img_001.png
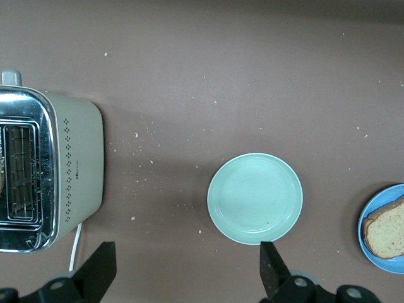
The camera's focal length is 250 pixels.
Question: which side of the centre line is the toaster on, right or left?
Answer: Left

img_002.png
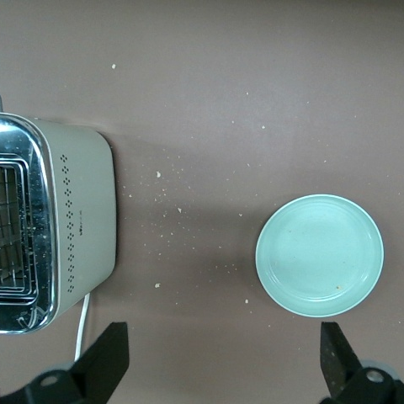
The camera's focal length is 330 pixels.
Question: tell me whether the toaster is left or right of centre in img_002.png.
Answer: Left

